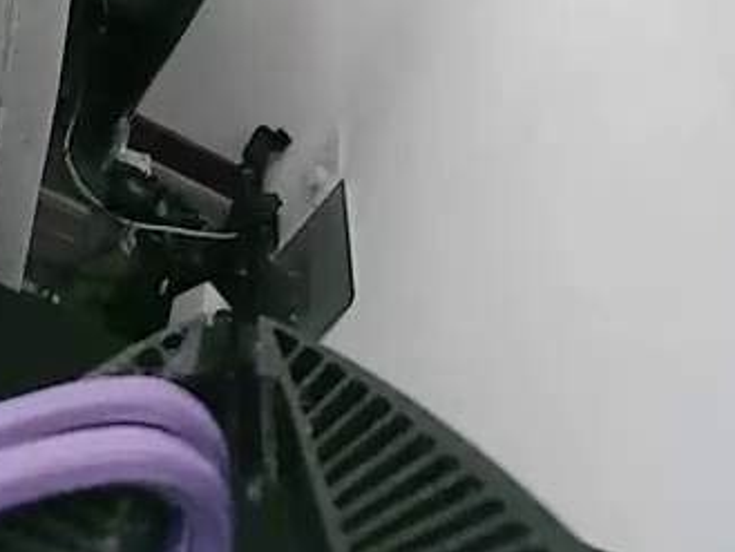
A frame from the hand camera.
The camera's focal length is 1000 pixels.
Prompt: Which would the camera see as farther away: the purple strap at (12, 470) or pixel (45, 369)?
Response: Pixel (45, 369) is further away.

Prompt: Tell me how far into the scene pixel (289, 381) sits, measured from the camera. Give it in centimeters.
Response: About 11.6 centimeters.

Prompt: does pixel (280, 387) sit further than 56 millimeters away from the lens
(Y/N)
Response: Y.

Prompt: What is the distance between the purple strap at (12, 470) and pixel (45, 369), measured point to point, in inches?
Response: ~15.8 inches

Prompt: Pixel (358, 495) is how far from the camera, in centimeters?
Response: Somewhere near 10.1 centimeters.

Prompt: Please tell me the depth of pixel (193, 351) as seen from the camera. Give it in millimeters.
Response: Roughly 122 millimeters.

